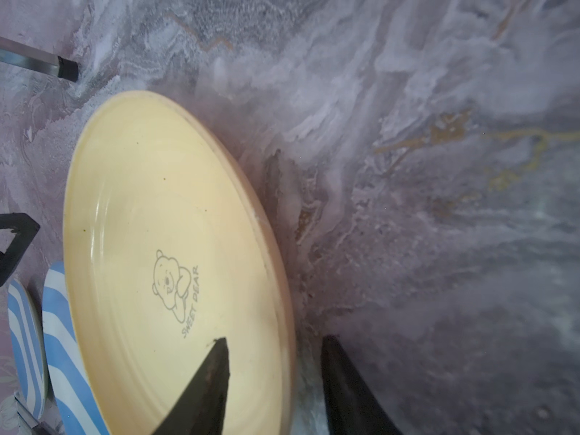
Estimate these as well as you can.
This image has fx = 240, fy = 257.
| closer to camera (the spot at pixel 436,201 vs the spot at pixel 276,128) | the spot at pixel 436,201 |
| the spot at pixel 543,367 depth (from camera) | 0.069 metres |
| Distance (the spot at pixel 436,201, the spot at pixel 281,131) | 0.061 metres |
| deeper object, the spot at pixel 364,239 vs the spot at pixel 206,245 | the spot at pixel 206,245 |
| farthest of the spot at pixel 281,131 and the spot at pixel 489,100 | the spot at pixel 281,131 |
